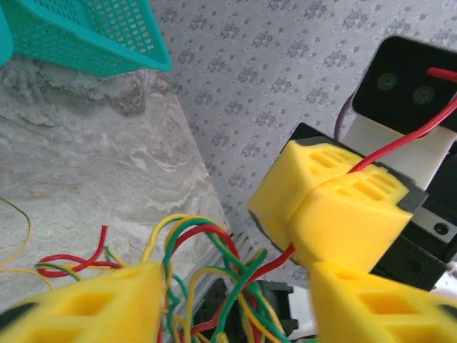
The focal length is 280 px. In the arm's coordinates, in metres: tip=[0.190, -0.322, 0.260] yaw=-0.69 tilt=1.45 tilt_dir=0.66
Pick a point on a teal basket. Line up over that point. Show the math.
Teal basket: at (97, 37)
Spot straight below the gripper: (235, 277)
Error right in the picture ≈ -0.079 m
Error up in the picture ≈ 0.261 m
Picture right, in the arm's axes = (cos(yaw), sin(yaw)) = (cos(-0.69), sin(-0.69)) = (0.771, -0.637)
Picture up, in the arm's axes = (-sin(yaw), cos(yaw)) = (0.637, 0.771)
Move = error right × picture right + error up × picture up = -0.079 × (0.771, -0.637) + 0.261 × (0.637, 0.771) = (0.105, 0.252) m
New position = tip + move = (0.190, -0.322) + (0.105, 0.252) = (0.295, -0.070) m
Length of the move = √(0.105² + 0.252²) = 0.273 m
Lined up to begin with (within 0.02 m)? 0.273 ≥ 0.02, so no
